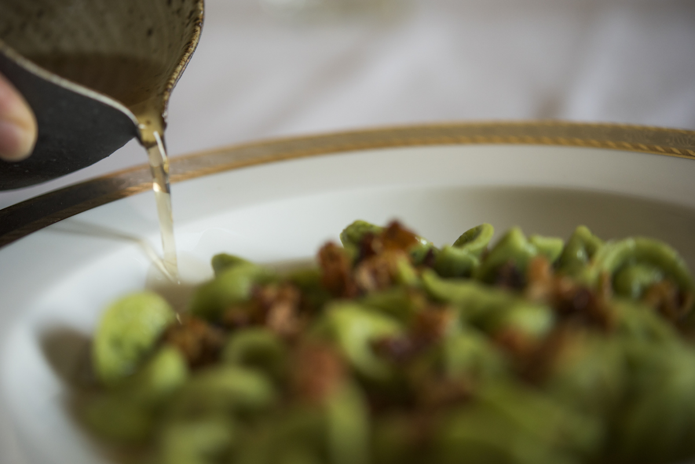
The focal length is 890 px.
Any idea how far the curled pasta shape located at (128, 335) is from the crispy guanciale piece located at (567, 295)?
Just about 9.0 cm.
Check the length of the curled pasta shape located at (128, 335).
2.1 cm end to end.
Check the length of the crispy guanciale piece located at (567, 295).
I make the crispy guanciale piece located at (567, 295) about 2.0 cm.
